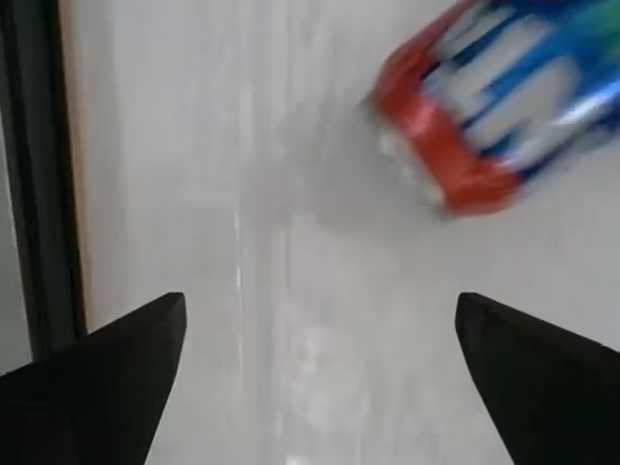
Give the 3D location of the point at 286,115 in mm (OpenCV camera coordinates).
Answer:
(-11, -51, 181)

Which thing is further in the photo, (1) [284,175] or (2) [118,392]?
(1) [284,175]

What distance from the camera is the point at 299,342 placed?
206 mm

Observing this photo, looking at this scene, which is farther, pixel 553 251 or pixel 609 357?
pixel 553 251

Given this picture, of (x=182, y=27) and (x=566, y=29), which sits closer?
(x=566, y=29)

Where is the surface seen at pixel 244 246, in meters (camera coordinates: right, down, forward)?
(-0.031, 0.006, 0.196)

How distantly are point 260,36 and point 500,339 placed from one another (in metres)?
0.15

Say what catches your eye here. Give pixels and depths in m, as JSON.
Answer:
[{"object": "red-and-blue can", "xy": [514, 96], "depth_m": 0.115}]

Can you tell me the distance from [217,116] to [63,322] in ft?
0.42

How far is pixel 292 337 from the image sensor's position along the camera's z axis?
206 mm

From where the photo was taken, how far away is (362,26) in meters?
0.17

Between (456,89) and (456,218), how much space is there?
0.264ft

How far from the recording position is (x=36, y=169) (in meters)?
0.18

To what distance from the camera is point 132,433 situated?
7.5 cm

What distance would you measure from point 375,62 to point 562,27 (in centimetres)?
7.5

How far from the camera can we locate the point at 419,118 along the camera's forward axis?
122 mm

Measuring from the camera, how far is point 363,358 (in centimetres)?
20.6

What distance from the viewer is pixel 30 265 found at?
0.19 metres
